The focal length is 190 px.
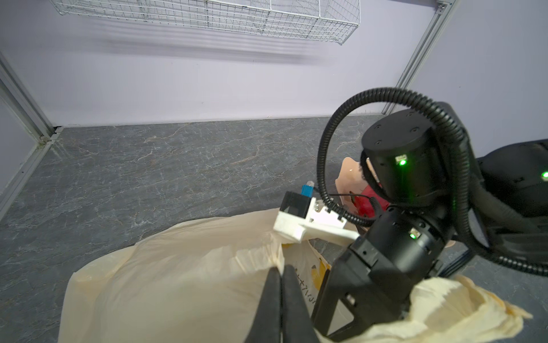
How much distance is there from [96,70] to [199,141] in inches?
11.13

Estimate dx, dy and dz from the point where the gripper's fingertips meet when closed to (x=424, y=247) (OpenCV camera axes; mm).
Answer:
(109, 3, 47)

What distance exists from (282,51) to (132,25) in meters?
0.38

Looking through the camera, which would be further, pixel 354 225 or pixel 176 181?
pixel 176 181

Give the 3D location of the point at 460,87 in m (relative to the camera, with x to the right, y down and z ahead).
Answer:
(0.606, -0.252, 0.635)

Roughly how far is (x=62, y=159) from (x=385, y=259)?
0.65 meters

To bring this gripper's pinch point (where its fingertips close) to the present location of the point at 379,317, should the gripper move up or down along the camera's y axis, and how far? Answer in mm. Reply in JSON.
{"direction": "down", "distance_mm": 41}

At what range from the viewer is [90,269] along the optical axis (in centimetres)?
26.9

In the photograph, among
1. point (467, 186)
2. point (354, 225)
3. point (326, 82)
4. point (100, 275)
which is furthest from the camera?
point (326, 82)

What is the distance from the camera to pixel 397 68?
0.76 m

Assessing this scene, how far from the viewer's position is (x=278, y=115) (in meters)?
0.71

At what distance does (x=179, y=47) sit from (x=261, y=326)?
24.01 inches

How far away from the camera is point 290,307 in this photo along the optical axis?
0.225ft

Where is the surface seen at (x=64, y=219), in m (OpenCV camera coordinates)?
(-0.389, 0.085, 0.353)

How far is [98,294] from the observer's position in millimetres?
255

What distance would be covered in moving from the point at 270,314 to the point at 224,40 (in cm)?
60.6

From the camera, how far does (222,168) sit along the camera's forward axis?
49.2 cm

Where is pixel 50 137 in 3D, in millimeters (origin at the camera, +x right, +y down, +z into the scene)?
(-595, -78, 505)

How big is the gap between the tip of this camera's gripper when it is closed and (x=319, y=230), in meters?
0.11

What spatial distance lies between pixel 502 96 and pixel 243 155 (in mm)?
757

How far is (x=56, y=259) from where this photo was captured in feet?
1.02

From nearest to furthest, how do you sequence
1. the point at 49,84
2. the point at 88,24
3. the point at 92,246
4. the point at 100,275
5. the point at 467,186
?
the point at 467,186 < the point at 100,275 < the point at 92,246 < the point at 88,24 < the point at 49,84

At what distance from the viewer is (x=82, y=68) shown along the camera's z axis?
46.5cm

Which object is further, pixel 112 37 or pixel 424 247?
pixel 112 37

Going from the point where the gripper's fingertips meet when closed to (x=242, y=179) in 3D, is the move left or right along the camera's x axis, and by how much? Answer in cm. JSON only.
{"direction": "left", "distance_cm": 8.4}

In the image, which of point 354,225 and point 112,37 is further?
point 112,37

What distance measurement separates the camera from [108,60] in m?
0.47
